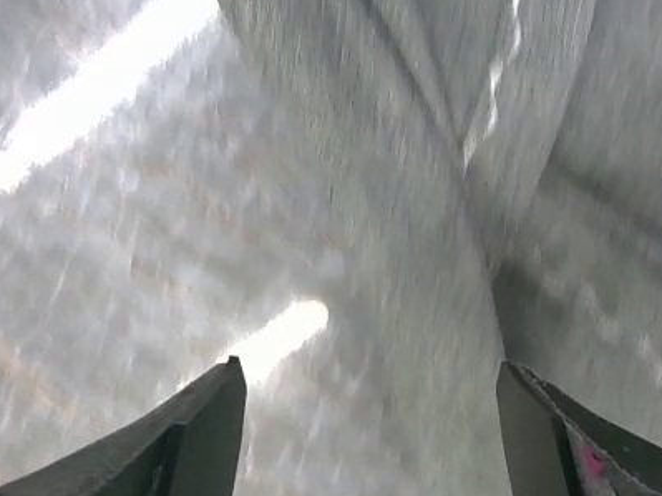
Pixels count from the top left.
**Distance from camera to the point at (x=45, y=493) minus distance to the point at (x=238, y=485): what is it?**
Approx. -16.6 cm.

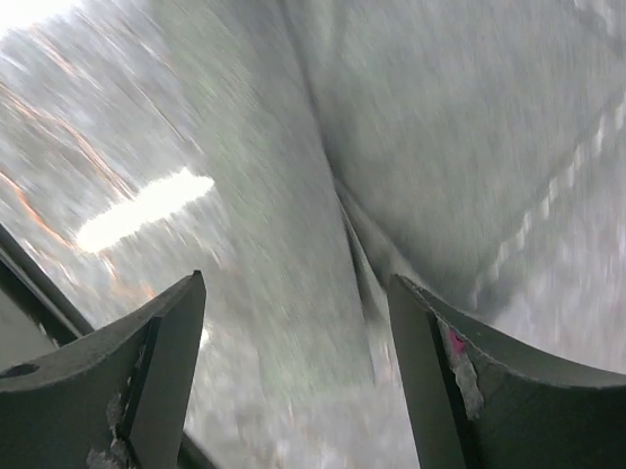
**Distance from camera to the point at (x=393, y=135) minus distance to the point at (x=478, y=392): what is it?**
Approx. 14.8 cm.

